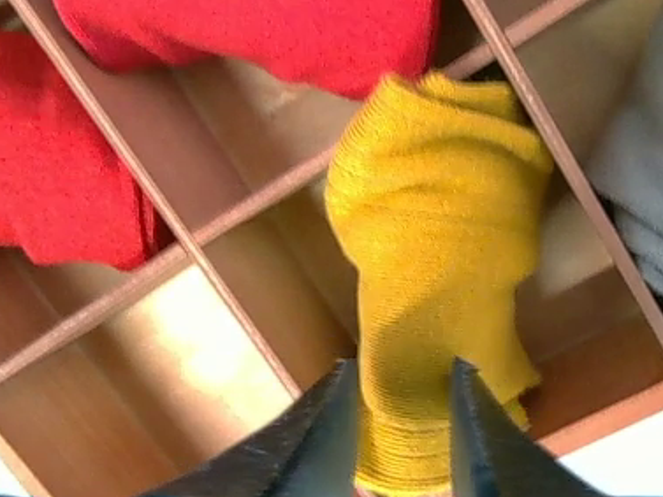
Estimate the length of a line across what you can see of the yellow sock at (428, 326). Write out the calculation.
True size ≈ 9.5 cm
Opposite edges: (418, 494), (445, 78)
Size in pixels = sqrt((445 - 418)^2 + (494 - 78)^2) = 417 px
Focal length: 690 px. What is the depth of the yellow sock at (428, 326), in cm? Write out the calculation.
Depth = focal length * true size / size in pixels = 690 * 9.5 / 417 = 15.7 cm
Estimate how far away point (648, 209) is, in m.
0.15
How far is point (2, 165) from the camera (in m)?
0.17
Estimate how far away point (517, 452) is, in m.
0.10
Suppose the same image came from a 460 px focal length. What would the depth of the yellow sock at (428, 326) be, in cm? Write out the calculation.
Depth = focal length * true size / size in pixels = 460 * 9.5 / 417 = 10.5 cm
